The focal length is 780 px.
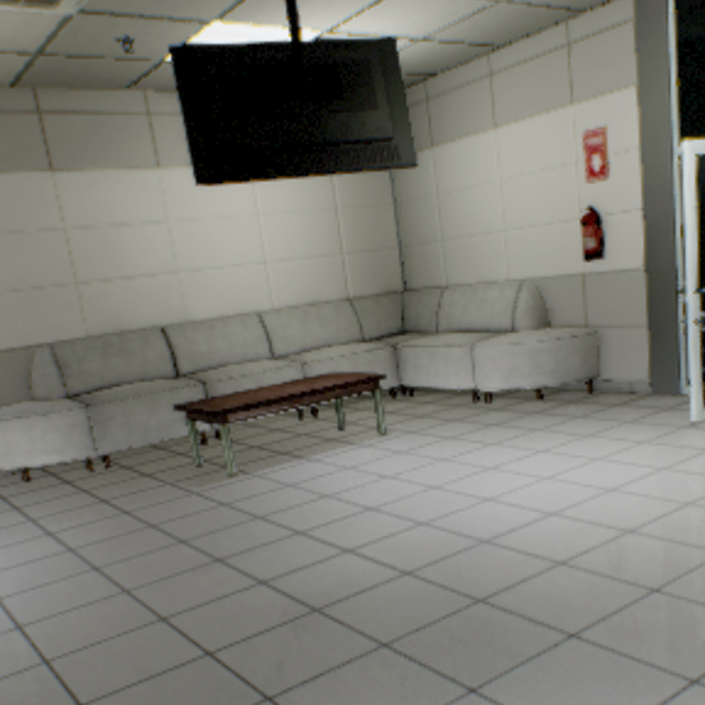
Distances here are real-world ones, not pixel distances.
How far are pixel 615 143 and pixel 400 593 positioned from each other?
5.13 m

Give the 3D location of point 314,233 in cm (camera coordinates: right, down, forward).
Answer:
(-39, -125, 910)

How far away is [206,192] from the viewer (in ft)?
27.6

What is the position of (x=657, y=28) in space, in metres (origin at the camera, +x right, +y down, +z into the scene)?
(2.46, -2.53, 6.57)

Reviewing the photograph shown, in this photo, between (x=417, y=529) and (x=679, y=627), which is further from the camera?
(x=417, y=529)

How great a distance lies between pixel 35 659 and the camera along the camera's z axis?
3186mm

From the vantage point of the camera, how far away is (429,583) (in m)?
3.38

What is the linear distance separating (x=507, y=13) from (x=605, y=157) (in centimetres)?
145

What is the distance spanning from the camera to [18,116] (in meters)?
7.46

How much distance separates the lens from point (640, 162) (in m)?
6.84

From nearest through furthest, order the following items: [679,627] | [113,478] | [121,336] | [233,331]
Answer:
[679,627]
[113,478]
[121,336]
[233,331]

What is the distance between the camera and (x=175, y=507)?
17.4ft

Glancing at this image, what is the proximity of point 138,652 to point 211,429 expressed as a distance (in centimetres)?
519

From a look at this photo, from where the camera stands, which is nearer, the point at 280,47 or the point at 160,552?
the point at 160,552

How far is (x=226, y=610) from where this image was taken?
3.41m

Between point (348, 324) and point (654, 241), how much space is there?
139 inches

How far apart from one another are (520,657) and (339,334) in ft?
21.3

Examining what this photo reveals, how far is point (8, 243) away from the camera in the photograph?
24.2 ft

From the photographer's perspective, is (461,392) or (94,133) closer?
(94,133)

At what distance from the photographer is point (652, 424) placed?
19.1 feet

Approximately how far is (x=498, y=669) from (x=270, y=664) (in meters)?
0.87

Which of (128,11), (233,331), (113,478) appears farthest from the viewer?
(233,331)

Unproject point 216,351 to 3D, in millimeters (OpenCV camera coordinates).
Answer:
(-1355, 44, 8152)
